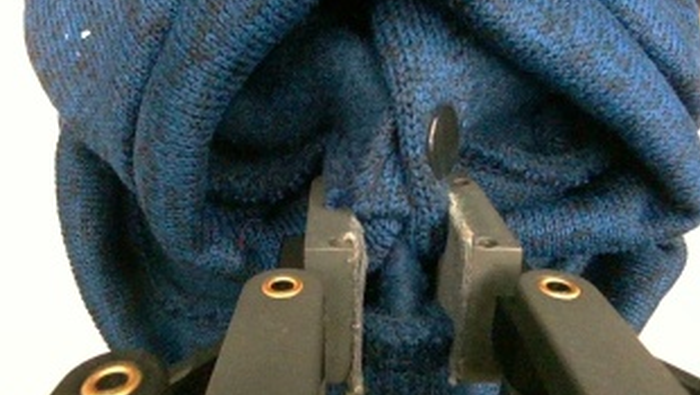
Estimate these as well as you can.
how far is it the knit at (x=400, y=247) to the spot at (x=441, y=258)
0.008 m
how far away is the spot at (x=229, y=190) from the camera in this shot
0.094 m
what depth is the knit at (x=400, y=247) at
0.088 m
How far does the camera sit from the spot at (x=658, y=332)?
0.277 m
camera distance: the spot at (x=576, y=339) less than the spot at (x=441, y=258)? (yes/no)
yes
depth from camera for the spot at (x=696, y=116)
0.096 m
